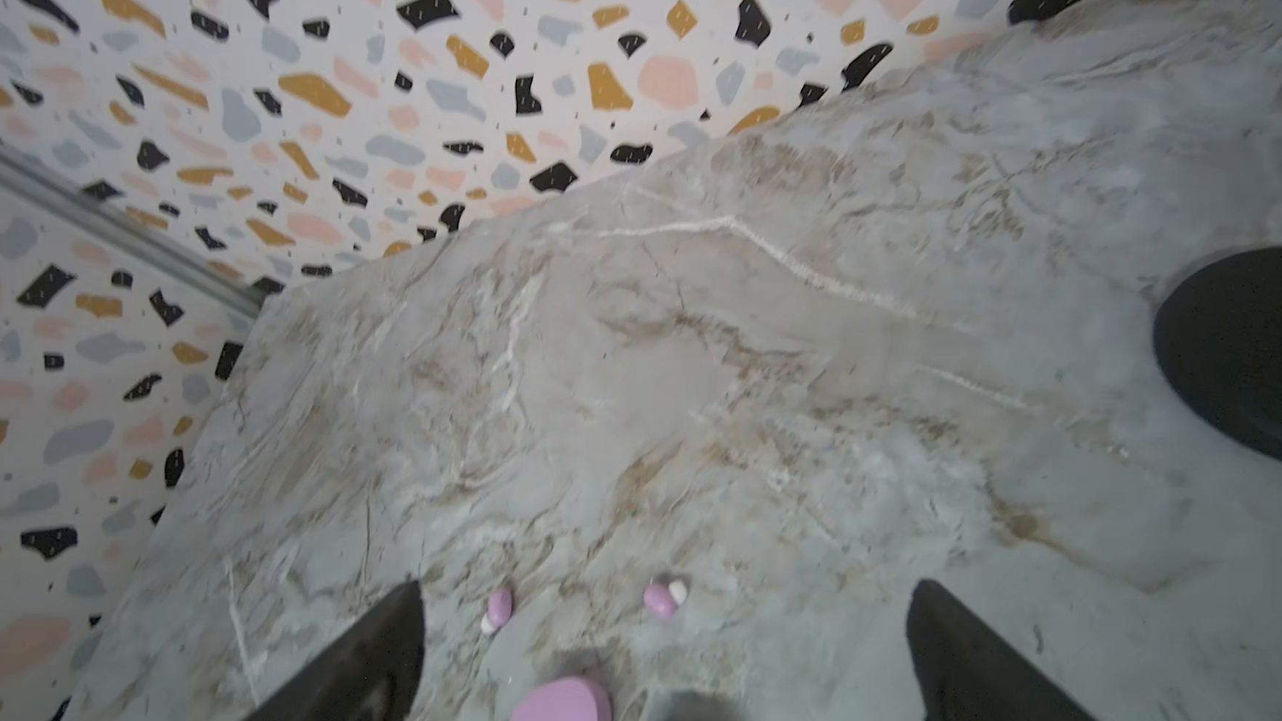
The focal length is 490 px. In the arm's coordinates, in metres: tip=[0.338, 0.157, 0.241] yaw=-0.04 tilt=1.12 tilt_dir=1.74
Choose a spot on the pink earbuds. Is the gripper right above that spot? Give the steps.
Pink earbuds: pixel (498, 606)
Going straight down, the gripper lands at: (826, 659)
Error right in the picture ≈ -0.212 m
Error up in the picture ≈ 0.035 m
Picture right, in the arm's axes = (cos(yaw), sin(yaw)) = (cos(-0.04), sin(-0.04)) = (0.999, -0.040)
Picture up, in the arm's axes = (-sin(yaw), cos(yaw)) = (0.040, 0.999)
Move = error right · picture right + error up · picture up = -0.212 · (0.999, -0.040) + 0.035 · (0.040, 0.999) = (-0.210, 0.043) m
New position = tip + move = (0.338, 0.157) + (-0.210, 0.043) = (0.128, 0.200) m
Distance to move = √((-0.210)² + 0.043²) = 0.214 m
Lined up (within 0.02 m)? 0.214 ≥ 0.02, so no
